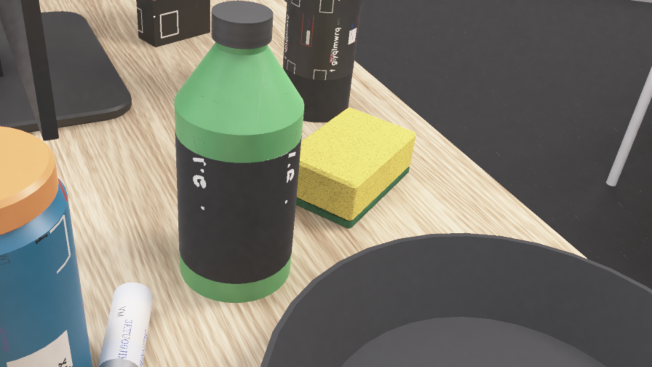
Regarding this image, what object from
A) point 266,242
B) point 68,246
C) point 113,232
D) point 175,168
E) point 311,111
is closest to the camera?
point 68,246

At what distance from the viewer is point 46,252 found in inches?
10.51

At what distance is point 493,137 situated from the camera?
2180mm

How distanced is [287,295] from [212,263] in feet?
0.172

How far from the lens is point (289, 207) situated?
1.251 ft

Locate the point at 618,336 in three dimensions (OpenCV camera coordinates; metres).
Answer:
(0.161, 0.084, 0.377)

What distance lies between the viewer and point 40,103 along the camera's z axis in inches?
13.79

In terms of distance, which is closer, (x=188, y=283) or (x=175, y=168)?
(x=188, y=283)

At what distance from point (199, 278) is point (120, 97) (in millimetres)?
231

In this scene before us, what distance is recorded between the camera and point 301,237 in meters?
0.453

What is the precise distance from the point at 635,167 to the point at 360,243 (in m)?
1.902

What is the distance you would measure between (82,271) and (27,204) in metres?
0.164

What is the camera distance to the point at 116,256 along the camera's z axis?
0.420 meters

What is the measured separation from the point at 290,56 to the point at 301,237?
17.6 centimetres

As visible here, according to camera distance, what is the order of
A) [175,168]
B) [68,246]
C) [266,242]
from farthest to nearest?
[175,168] → [266,242] → [68,246]

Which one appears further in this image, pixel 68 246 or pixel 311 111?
pixel 311 111

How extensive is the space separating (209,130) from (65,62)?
33.0 centimetres

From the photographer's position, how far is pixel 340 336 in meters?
0.362

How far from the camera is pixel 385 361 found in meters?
0.367

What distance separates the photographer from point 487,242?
0.397 meters

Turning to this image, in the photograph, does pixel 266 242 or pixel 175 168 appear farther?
pixel 175 168

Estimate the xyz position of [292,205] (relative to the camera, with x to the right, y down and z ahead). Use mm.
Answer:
(-19, 12, 384)

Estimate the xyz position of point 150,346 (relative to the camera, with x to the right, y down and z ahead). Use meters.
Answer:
(-0.094, 0.087, 0.365)
